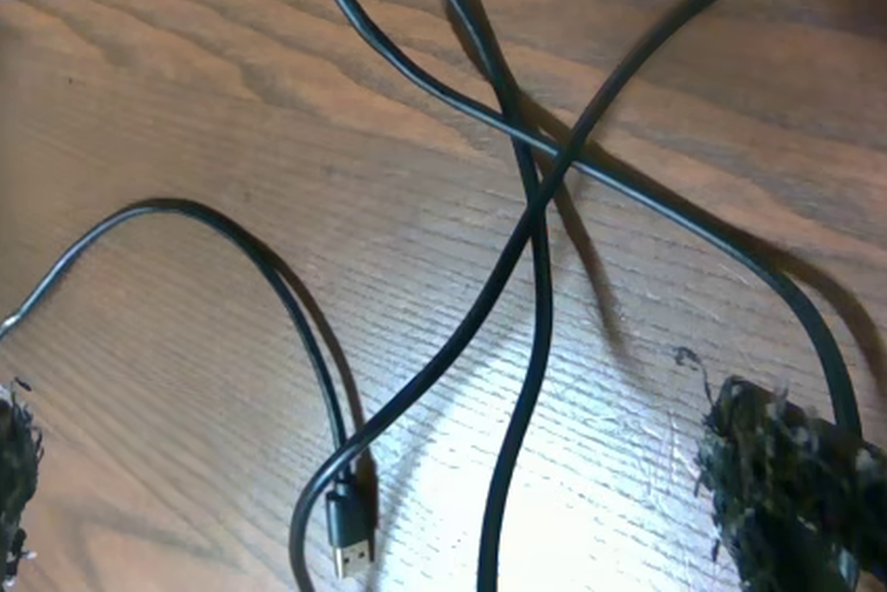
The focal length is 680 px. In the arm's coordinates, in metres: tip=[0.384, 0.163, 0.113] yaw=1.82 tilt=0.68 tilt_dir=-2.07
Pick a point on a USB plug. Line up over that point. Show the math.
USB plug: at (352, 532)
Going straight down, the gripper lands at: (560, 335)
Gap right in the picture ≈ -0.068 m
Gap up in the picture ≈ -0.072 m
Picture right, in the arm's axes = (cos(yaw), sin(yaw)) = (cos(1.82), sin(1.82)) = (-0.247, 0.969)
Picture up, in the arm's axes = (-sin(yaw), cos(yaw)) = (-0.969, -0.247)
Move = gap right × picture right + gap up × picture up = -0.068 × (-0.247, 0.969) + (-0.072) × (-0.969, -0.247) = (0.087, -0.048) m
New position = tip + move = (0.384, 0.163) + (0.087, -0.048) = (0.471, 0.115) m
Length of the move = √(0.087² + (-0.048)²) = 0.099 m
Lined up to begin with (within 0.02 m)? 0.099 ≥ 0.02, so no
